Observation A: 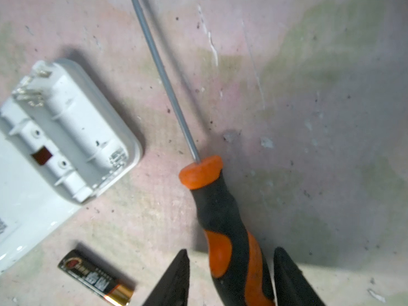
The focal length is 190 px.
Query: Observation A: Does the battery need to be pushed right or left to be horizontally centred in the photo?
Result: right
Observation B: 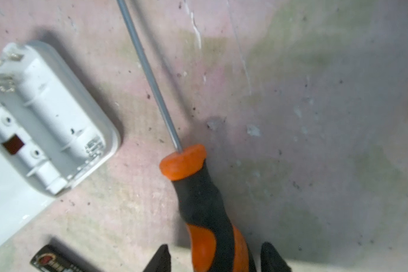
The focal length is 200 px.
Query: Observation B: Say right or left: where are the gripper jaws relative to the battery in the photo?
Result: right
